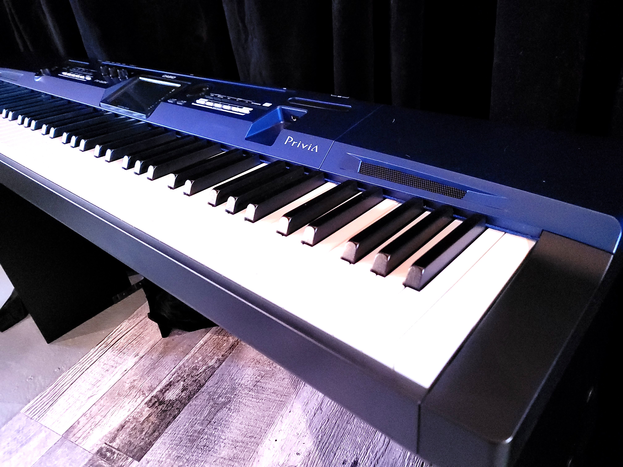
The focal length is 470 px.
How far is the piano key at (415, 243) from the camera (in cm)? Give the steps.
Edges: (372, 271), (451, 207)
Real size ≈ 7.7 cm
Size in the image = √((451 − 372)² + (271 − 207)²) = 102 px
Distance from the camera = focal length × real size ÷ size in the image = 470 × 7.7 ÷ 102 = 35.5 cm
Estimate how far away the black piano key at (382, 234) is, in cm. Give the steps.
Edges: (341, 258), (421, 199)
Real size ≈ 7.9 cm
Size in the image = √((421 − 341)² + (258 − 199)²) = 99 px
Distance from the camera = focal length × real size ÷ size in the image = 470 × 7.9 ÷ 99 = 37.5 cm
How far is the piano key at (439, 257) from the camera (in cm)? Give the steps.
Edges: (405, 286), (483, 215)
Real size ≈ 7.6 cm
Size in the image = √((483 − 405)² + (286 − 215)²) = 105 px
Distance from the camera = focal length × real size ÷ size in the image = 470 × 7.6 ÷ 105 = 34.0 cm
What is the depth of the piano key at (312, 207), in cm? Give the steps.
Edges: (276, 230), (356, 182)
Real size ≈ 8.3 cm
Size in the image = √((356 − 276)² + (230 − 182)²) = 93 px
Distance from the camera = focal length × real size ÷ size in the image = 470 × 8.3 ÷ 93 = 41.9 cm
